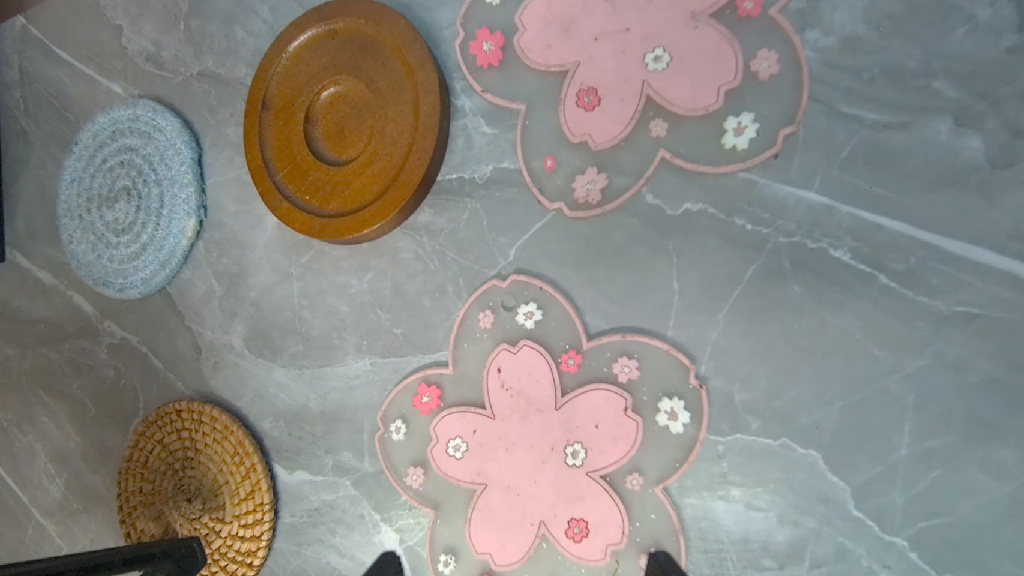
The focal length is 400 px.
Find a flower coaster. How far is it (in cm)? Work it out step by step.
Pixel: (538, 441)
Edges: (391, 393), (682, 539)
Span in the image = √((682 − 391)² + (539 − 393)²) = 326 px
Actual span ≈ 15.1 cm
Depth = focal length × actual span / span in the image = 400 × 15.1 / 326 = 18.5 cm
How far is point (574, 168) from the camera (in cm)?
18.3
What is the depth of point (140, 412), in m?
0.243
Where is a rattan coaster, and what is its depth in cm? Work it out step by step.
Pixel: (194, 483)
Edges: (135, 431), (261, 565)
Span in the image = √((261 − 135)² + (565 − 431)²) = 184 px
Actual span ≈ 10.7 cm
Depth = focal length × actual span / span in the image = 400 × 10.7 / 184 = 23.3 cm
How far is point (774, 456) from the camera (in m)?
0.168
